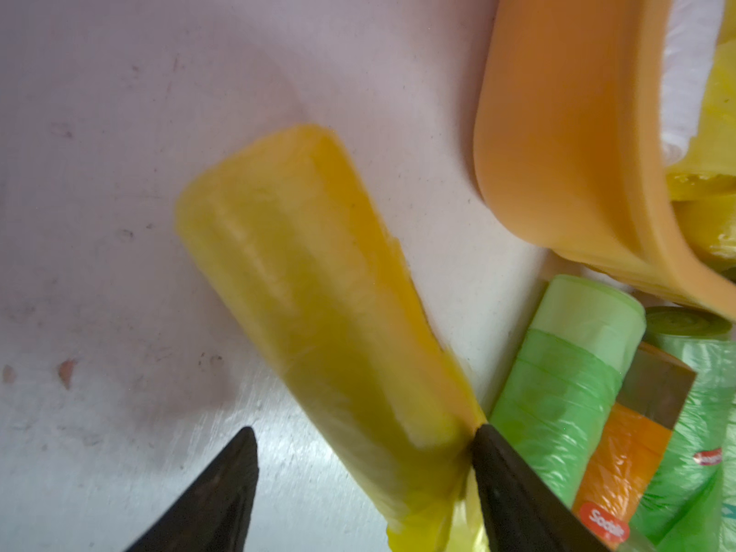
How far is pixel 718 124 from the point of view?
13.3 cm

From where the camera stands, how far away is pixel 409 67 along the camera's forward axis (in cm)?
11.8

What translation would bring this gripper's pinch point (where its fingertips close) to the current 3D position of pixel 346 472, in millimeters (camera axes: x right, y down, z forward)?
(-7, 28, 35)

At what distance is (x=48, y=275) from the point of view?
3.27 inches

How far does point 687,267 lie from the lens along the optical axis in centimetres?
7.6

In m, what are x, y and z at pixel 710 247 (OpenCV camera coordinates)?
(0.181, -0.014, 0.167)

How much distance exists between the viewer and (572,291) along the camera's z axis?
14.2 cm

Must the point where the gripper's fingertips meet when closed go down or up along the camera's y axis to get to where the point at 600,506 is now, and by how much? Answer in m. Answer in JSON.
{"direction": "down", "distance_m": 0.049}

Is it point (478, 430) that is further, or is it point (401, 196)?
point (401, 196)

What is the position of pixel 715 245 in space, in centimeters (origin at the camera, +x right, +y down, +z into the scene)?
(18.3, -1.5, 16.6)

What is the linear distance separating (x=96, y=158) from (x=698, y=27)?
210 millimetres

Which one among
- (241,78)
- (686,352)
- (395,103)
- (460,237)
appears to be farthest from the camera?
(686,352)

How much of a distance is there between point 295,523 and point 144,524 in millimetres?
53

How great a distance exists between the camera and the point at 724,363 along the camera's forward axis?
165mm

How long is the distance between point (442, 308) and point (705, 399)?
0.532 ft

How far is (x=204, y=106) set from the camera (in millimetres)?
93

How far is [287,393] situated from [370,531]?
0.08 metres

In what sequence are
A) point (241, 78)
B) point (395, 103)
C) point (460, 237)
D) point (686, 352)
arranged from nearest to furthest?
point (241, 78) → point (395, 103) → point (460, 237) → point (686, 352)

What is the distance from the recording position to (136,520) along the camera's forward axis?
0.329 ft

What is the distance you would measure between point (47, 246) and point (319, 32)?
0.334ft

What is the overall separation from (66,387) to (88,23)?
95mm

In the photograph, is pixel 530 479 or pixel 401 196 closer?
pixel 530 479

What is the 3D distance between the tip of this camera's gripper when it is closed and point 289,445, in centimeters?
3.8

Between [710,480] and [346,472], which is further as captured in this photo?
[710,480]

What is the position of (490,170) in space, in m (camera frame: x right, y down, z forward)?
(0.045, -0.037, 0.115)

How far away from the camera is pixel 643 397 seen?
0.15m

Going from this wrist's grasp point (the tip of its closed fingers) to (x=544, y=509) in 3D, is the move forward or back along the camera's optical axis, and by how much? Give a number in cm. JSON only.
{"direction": "back", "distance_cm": 3.4}
